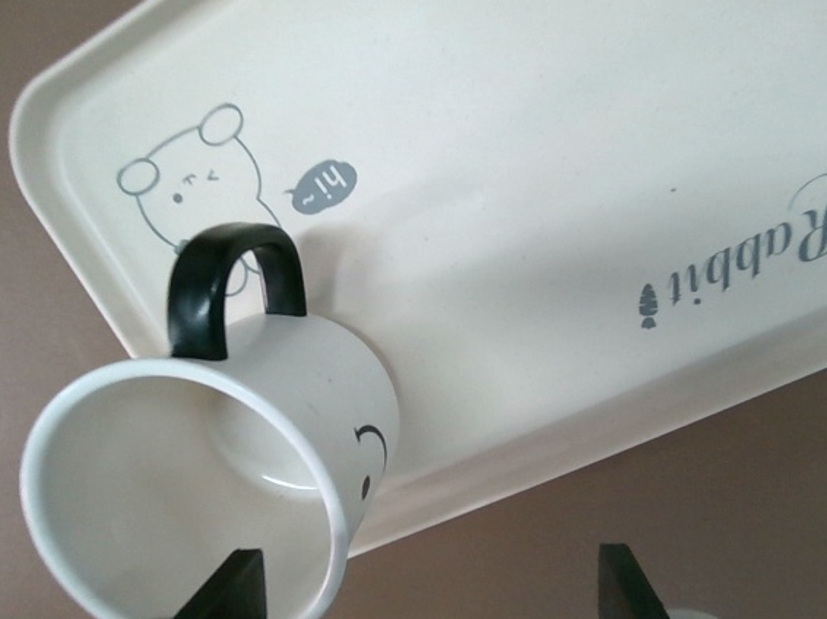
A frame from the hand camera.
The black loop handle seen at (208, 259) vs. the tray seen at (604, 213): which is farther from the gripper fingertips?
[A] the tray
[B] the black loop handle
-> [A]
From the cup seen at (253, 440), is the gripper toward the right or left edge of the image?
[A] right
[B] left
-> [A]
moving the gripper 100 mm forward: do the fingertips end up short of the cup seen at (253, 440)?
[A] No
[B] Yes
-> [A]
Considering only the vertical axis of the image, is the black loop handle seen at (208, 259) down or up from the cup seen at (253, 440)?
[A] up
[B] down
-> [A]
